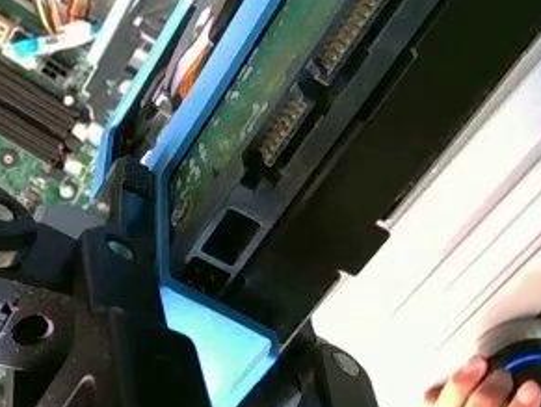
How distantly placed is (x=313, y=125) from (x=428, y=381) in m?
0.426

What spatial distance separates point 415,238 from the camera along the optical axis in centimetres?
46.8

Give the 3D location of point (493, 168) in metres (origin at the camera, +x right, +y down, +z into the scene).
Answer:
(0.125, -0.018, 0.453)

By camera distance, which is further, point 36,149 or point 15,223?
point 36,149

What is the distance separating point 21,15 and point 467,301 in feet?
1.045

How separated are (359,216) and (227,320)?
0.090 ft

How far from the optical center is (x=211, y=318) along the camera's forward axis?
12.4 centimetres

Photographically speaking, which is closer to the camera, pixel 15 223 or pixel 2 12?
pixel 15 223

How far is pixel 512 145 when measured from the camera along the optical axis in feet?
1.470

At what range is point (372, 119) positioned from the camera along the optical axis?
0.377ft

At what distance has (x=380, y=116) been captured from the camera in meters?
0.115

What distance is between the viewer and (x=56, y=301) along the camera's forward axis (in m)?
0.107

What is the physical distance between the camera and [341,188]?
0.392 feet

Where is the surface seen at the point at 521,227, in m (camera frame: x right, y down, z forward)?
(0.146, 0.016, 0.468)

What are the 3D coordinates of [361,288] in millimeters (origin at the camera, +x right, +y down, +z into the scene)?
(56, 55, 480)

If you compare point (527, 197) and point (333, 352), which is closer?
point (333, 352)

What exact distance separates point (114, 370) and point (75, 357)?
0.051ft

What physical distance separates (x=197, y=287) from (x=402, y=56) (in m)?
0.049

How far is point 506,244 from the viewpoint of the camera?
1.548ft

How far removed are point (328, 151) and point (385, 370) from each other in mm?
411

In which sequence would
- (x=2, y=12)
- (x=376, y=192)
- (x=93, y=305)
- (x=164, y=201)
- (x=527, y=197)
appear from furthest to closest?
1. (x=527, y=197)
2. (x=2, y=12)
3. (x=164, y=201)
4. (x=376, y=192)
5. (x=93, y=305)

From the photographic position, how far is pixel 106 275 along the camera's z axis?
10.7 cm

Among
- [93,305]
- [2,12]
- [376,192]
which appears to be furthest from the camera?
[2,12]
